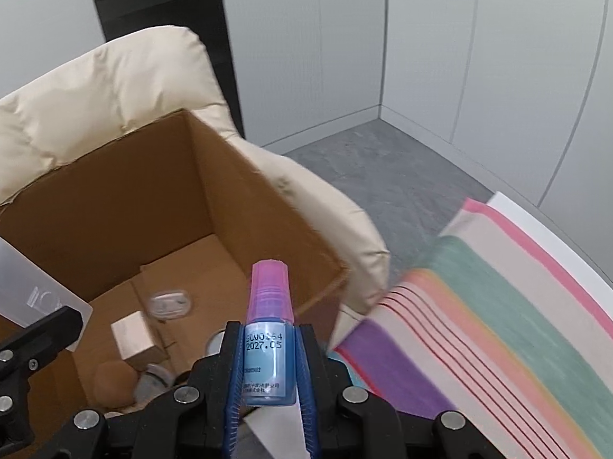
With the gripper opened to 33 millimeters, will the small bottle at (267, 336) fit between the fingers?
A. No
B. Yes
B

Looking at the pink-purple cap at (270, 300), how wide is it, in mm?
15 millimeters

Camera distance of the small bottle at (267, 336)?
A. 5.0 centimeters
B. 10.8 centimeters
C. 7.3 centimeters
B

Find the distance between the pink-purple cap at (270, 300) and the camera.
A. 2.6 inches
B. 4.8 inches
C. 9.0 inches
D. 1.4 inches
B

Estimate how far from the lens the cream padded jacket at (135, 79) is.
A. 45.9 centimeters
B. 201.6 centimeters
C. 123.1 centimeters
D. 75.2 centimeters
A

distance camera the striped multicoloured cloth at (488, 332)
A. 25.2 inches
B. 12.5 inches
B

